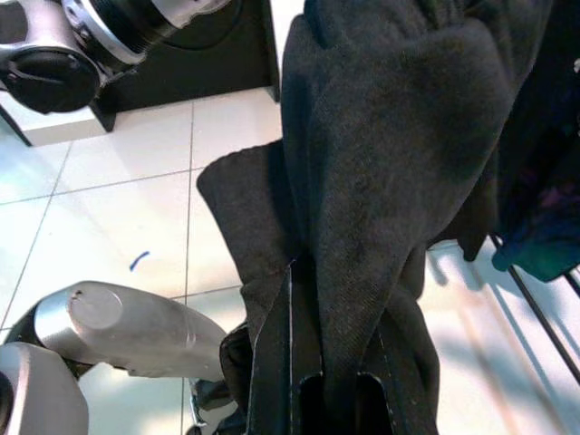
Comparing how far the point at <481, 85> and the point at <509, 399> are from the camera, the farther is the point at <509, 399>.
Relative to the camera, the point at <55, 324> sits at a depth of 13 inches.
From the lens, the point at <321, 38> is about 4 inches away.
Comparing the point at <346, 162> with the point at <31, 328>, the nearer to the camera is the point at <346, 162>.
